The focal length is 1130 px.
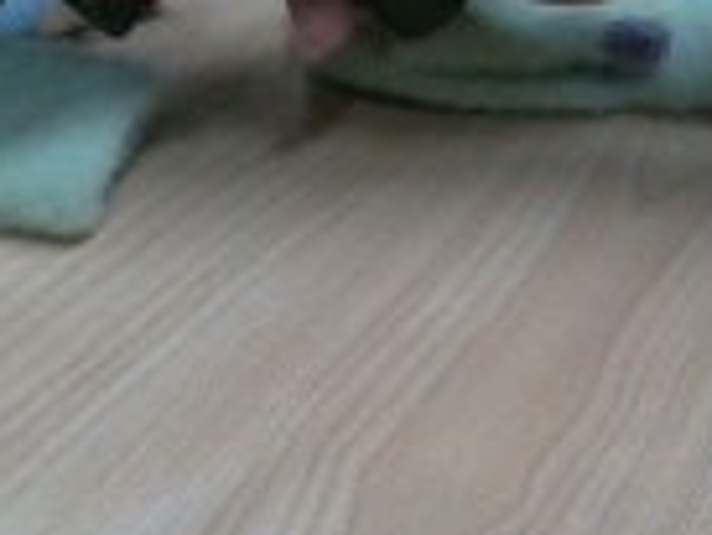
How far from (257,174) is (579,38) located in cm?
8.8

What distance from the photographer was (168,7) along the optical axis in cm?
33.3

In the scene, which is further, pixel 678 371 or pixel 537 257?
pixel 537 257

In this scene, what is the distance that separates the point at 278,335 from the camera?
0.699ft

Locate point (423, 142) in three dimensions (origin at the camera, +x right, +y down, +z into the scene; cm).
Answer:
(1.4, -3.0, 27.9)

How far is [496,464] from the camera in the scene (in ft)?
0.63

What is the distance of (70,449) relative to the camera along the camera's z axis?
7.15 inches

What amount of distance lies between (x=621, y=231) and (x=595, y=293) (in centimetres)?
2.5

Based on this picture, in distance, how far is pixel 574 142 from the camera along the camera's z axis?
0.936ft

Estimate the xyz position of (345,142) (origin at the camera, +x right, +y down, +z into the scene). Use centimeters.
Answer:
(-0.4, -3.0, 27.5)

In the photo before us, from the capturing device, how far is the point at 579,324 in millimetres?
226

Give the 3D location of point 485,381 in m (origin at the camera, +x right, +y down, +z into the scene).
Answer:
(0.021, 0.020, 0.209)

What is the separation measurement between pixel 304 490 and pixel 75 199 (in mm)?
80

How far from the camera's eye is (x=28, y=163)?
0.736 ft

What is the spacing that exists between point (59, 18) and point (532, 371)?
0.17 m

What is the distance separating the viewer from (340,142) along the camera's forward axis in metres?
0.28

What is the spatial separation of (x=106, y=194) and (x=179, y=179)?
0.091 ft

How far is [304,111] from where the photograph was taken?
0.29 m
